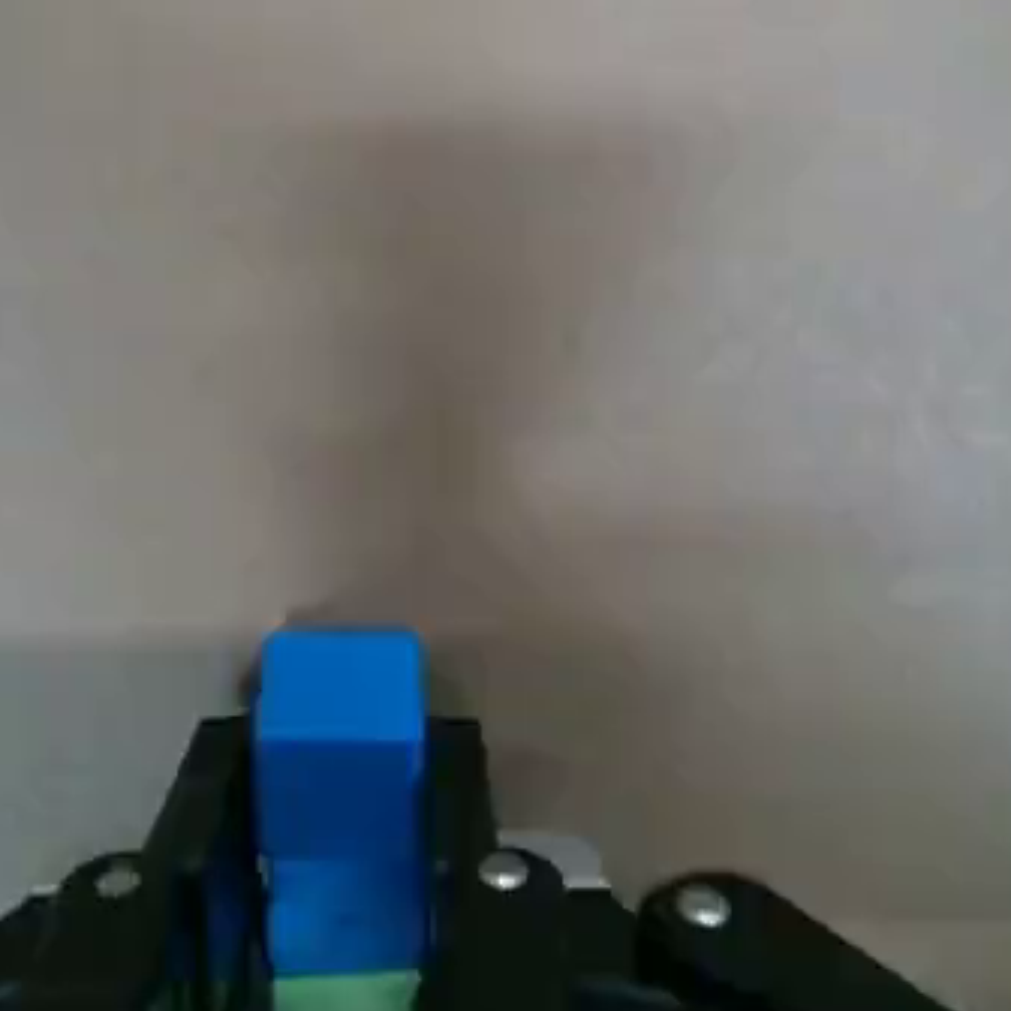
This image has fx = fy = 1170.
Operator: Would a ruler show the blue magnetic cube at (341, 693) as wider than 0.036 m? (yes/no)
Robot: No.
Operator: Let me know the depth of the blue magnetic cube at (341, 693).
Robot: About 138 mm.
